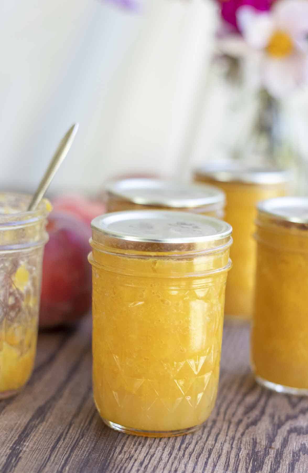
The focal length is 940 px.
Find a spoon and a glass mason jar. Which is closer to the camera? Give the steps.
Spoon: pixel (54, 165), depth ≈ 49.0 cm
Glass mason jar: pixel (157, 318), depth ≈ 43.5 cm
Compare the depths: 43.5 < 49.0
Closer to the camera: glass mason jar
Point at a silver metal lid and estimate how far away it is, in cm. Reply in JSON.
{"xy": [162, 227], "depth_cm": 45.9}
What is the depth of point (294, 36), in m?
0.619
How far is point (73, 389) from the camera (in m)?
0.501
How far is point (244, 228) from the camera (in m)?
0.601
